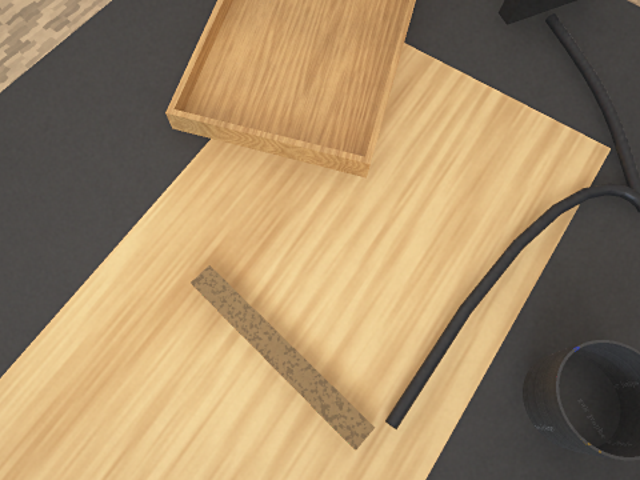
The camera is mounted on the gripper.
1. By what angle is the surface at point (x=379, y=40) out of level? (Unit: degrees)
0 degrees.
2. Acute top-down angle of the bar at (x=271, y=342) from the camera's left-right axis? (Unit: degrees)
43 degrees.
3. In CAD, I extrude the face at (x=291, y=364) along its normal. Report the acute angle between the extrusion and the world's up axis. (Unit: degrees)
0 degrees.
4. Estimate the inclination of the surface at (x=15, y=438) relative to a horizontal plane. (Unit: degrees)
0 degrees.
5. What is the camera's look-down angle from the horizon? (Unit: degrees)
69 degrees.
